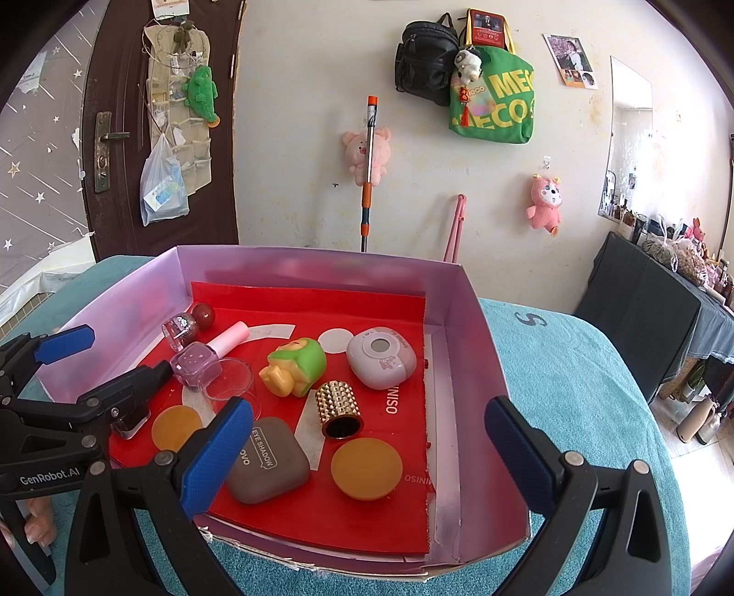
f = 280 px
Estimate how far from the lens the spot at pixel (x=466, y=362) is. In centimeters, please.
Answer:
About 18.2 centimeters.
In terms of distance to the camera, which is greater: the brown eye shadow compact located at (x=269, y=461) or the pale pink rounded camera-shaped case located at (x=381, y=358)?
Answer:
The pale pink rounded camera-shaped case.
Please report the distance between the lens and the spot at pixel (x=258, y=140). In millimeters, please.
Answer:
About 1027 millimeters.
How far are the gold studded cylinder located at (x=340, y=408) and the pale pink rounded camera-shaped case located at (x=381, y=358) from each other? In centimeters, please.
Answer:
About 5.2 centimeters.
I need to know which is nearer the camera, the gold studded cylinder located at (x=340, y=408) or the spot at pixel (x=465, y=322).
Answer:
The gold studded cylinder located at (x=340, y=408).
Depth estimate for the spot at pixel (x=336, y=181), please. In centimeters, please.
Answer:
About 109.3 centimeters.
